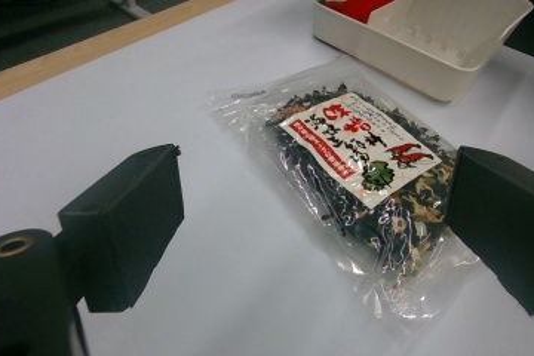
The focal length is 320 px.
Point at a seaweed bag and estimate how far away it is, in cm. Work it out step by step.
Pixel: (359, 157)
Edge pixels: (292, 77), (459, 289)
Size in the image = √((459 - 292)² + (289 - 77)²) = 270 px
Real size ≈ 26.1 cm
Distance from the camera = focal length · real size / size in the image = 320 · 26.1 / 270 = 30.9 cm
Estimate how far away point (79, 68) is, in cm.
35.0
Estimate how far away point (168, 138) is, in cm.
30.3
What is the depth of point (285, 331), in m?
0.211
